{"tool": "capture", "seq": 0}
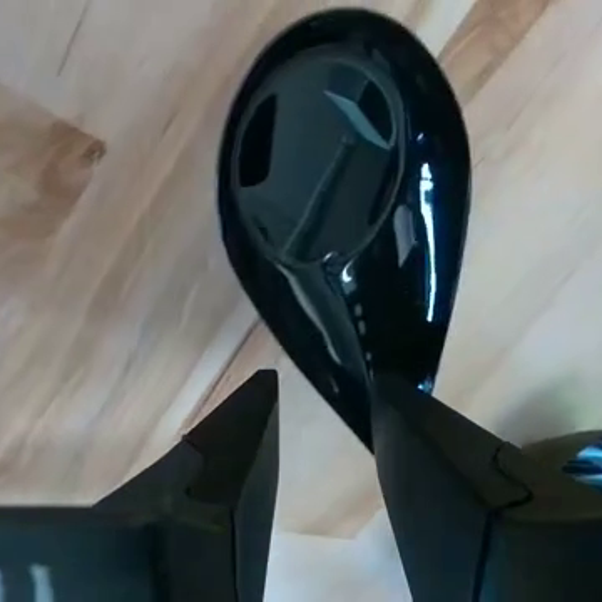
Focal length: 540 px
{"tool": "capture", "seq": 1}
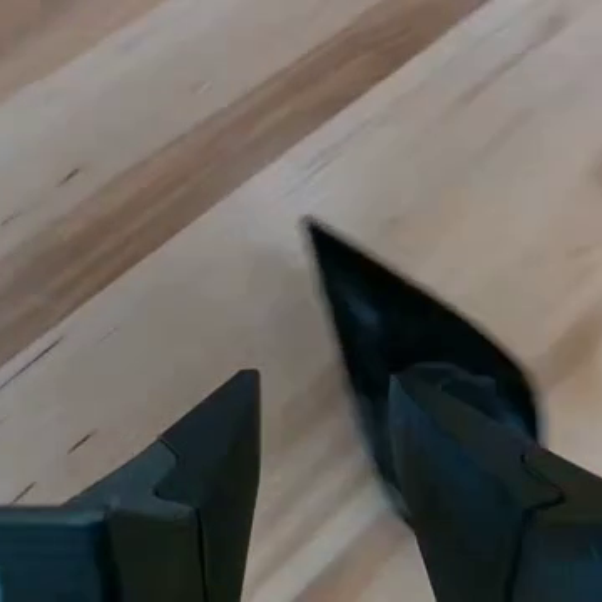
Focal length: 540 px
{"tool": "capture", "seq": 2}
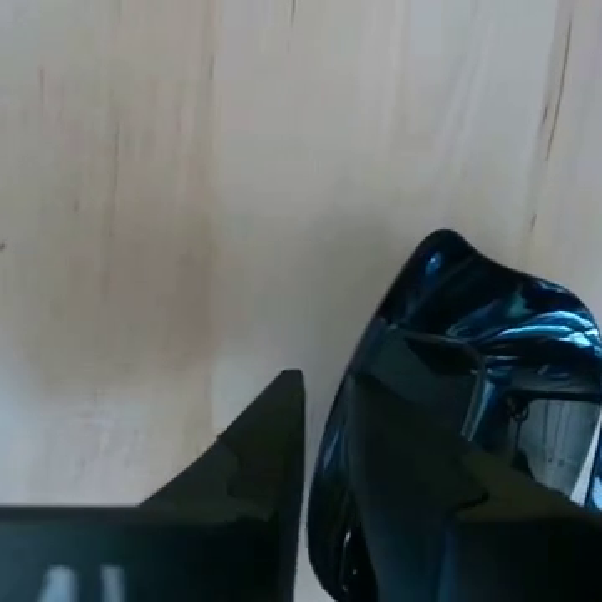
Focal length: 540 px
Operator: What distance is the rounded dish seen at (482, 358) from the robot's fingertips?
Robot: around 0.043 meters
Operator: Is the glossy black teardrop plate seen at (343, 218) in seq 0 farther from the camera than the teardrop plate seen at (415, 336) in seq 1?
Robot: nope
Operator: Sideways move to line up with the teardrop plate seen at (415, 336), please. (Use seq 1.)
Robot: 0.019 meters right
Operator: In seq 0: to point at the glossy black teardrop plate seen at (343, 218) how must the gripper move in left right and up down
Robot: 0.000 meters right / 0.037 meters up
